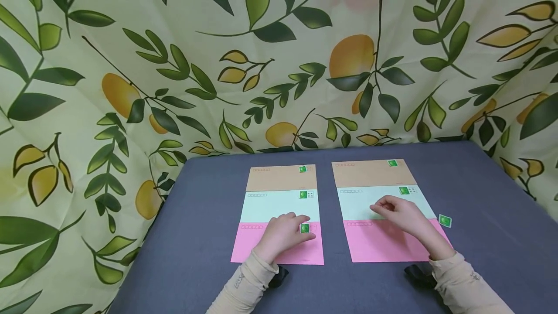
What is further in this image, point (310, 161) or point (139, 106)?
point (310, 161)

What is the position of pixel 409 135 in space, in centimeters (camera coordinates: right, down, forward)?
(43.8, -8.0, 67.2)

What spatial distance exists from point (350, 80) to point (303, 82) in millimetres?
116

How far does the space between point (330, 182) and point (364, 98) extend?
0.283 metres

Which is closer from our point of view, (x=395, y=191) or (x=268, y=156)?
(x=395, y=191)

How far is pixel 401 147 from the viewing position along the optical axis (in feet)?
2.230

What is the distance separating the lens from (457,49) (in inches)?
18.43

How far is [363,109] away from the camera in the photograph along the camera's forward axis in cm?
59.3

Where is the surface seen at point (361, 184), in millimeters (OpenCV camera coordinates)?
(248, 87, 597)

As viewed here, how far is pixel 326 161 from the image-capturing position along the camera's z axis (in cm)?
67.5

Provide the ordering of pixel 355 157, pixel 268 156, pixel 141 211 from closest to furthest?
pixel 141 211 < pixel 355 157 < pixel 268 156

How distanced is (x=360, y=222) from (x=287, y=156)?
33.8 centimetres

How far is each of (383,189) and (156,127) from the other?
0.706 m

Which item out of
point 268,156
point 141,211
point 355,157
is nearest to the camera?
point 141,211

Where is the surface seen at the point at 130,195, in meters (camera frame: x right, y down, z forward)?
(-0.363, 0.104, 0.498)

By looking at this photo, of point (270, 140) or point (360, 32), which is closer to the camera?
point (360, 32)

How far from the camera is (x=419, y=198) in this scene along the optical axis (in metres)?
0.531

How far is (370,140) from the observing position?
684 mm

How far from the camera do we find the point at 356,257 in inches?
17.75

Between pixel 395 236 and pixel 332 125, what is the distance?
366 mm

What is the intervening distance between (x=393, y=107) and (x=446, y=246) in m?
0.406

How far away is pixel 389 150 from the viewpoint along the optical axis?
2.223 ft

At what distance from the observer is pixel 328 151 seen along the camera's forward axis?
0.716m
